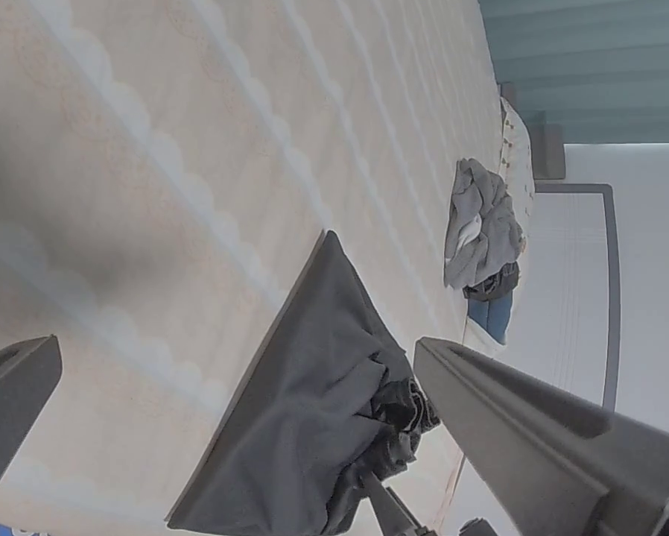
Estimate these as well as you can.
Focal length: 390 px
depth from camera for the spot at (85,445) Around 0.150 metres
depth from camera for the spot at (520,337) Around 1.378 metres
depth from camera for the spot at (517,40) Around 1.446 metres
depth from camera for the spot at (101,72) Around 0.124 metres
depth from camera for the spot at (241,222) Around 0.219 metres
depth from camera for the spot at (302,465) Around 0.305 metres
